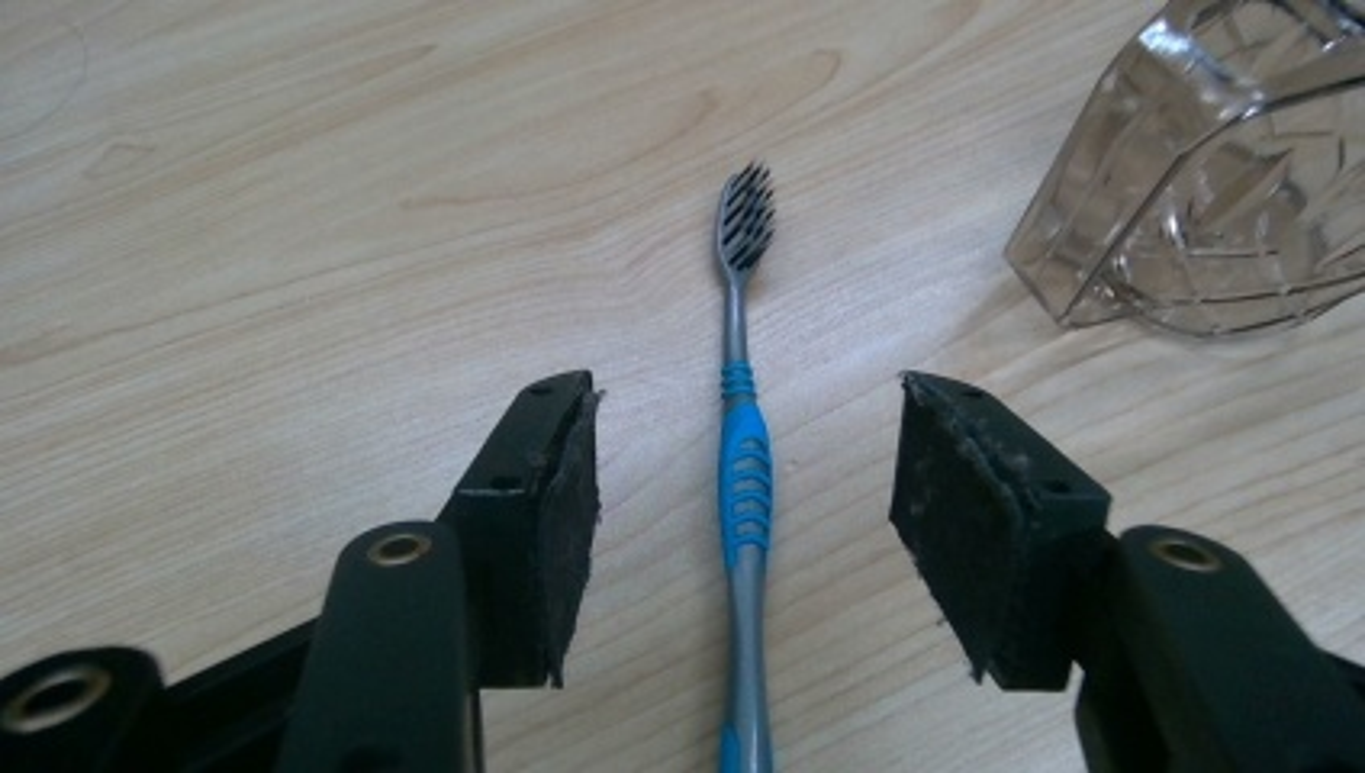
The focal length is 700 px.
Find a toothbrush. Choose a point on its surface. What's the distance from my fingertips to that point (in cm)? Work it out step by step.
Where the fingertips would meet: pixel (742, 433), depth: about 11.4 cm
Toothbrush: pixel (745, 198), depth: about 18.3 cm
Forward = object depth - fingertip depth = 18.3 - 11.4 = 6.9 cm
Right of the fingertips: about 0.7 cm
Down from the fingertips: about -5.7 cm
Total distance = sqrt(forward^2 + right^2 + down^2) = sqrt(6.9^2 + 0.7^2 + (-5.7)^2) = 9.0 cm
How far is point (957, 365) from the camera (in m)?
0.18
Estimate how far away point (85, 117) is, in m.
0.22
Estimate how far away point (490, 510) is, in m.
0.07
